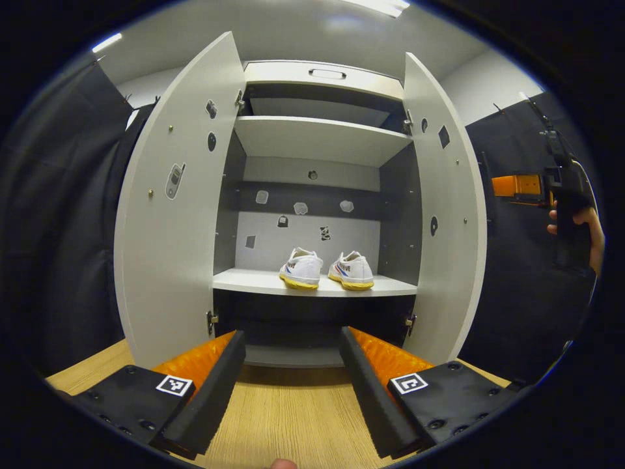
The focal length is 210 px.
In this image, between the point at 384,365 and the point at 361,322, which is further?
the point at 361,322

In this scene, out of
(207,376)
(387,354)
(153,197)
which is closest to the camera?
(207,376)

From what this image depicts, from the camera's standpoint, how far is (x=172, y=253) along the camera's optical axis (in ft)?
0.787

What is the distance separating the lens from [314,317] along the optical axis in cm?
73.2

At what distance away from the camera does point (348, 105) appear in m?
0.580

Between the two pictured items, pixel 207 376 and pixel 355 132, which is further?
pixel 355 132

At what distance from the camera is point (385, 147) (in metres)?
0.580

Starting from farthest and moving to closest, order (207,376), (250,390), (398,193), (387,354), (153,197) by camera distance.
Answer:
(398,193), (250,390), (153,197), (387,354), (207,376)

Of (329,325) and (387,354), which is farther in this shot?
(329,325)

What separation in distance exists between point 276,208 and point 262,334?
19.50 inches

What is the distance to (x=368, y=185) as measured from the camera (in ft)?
2.441

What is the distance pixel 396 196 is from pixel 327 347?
0.575m

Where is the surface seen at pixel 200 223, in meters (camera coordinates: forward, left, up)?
(0.333, 0.199, 0.023)

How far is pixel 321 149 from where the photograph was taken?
2.120 feet

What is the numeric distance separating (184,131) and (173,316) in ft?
1.005

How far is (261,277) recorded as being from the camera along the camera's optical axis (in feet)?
1.756

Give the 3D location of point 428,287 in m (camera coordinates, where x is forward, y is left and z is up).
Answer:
(0.405, -0.264, -0.132)

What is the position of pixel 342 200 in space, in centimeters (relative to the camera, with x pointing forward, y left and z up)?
(73.2, -11.0, 13.8)

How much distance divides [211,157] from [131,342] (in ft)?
1.217

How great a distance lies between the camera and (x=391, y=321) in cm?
53.8

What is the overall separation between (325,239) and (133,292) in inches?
24.68

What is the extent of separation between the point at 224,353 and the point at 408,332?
1.601ft

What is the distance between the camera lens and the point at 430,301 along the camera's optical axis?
0.383 metres
